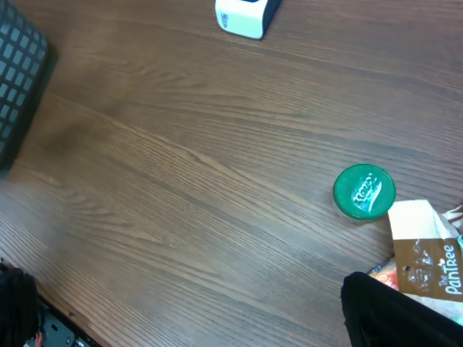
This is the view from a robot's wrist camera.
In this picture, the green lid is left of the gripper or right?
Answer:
right
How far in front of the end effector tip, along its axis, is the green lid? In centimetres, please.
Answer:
25.1
